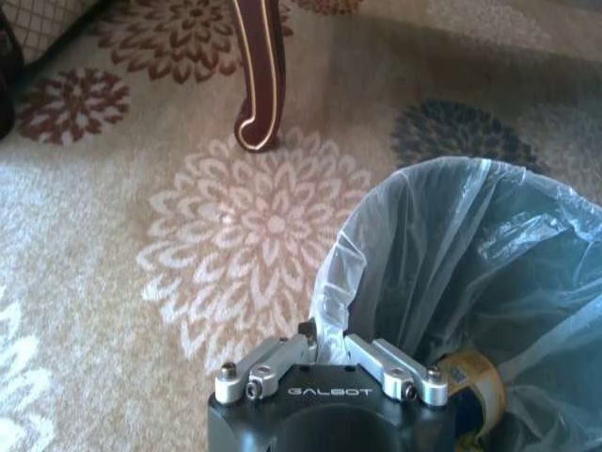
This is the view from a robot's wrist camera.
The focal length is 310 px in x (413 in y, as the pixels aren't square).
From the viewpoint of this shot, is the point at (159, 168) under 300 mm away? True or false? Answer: False
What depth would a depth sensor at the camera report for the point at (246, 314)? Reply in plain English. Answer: Along the camera's viewing axis, the point at (246, 314) is 483 mm out.
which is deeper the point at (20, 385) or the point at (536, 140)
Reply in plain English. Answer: Of the point at (20, 385) and the point at (536, 140), the more distant from the viewpoint is the point at (536, 140).
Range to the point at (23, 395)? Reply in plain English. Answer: The camera is separated from the point at (23, 395) by 397 mm.
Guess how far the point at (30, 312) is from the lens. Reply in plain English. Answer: The camera is separated from the point at (30, 312) by 450 mm.
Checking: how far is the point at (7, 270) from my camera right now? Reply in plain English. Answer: The camera sees the point at (7, 270) at a depth of 480 mm.
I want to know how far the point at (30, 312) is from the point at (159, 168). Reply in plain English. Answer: Between the point at (30, 312) and the point at (159, 168), the distance is 277 mm.
